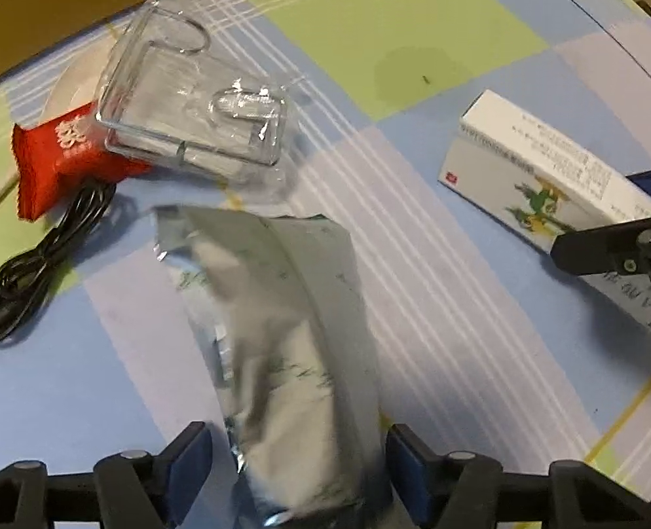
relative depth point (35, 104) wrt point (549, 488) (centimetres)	13
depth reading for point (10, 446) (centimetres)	15
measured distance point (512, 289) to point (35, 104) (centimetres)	25
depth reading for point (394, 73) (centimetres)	24
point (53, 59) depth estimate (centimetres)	22
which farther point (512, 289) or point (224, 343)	point (512, 289)
